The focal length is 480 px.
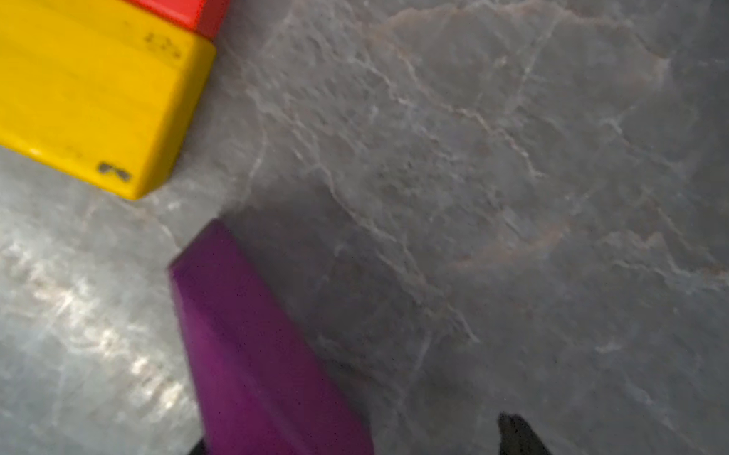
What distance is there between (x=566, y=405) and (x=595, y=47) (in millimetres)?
74

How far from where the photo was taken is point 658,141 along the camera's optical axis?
10.2 centimetres

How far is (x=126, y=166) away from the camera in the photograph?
0.257 feet

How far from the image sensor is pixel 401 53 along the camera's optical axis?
0.093 meters

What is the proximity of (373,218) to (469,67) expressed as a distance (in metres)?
0.035

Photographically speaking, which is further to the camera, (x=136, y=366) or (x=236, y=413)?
(x=136, y=366)

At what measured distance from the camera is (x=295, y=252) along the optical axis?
0.100 m

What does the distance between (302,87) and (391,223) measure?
32mm

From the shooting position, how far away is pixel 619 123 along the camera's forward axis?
0.100m

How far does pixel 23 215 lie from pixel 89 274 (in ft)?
0.053

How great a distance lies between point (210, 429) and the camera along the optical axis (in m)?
0.078

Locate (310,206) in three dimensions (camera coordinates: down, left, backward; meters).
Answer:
(-0.004, 0.011, -0.098)

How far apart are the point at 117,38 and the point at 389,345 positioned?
0.076m

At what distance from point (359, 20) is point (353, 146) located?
2.3 centimetres

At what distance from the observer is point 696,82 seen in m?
0.100

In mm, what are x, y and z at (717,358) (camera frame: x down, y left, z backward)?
(28, -82, -115)

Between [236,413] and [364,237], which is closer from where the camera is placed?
[236,413]

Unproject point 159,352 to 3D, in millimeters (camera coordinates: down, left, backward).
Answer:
(24, 43, -102)

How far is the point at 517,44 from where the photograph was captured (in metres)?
0.094

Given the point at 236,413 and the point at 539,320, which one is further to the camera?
the point at 539,320

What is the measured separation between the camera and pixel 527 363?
0.111m
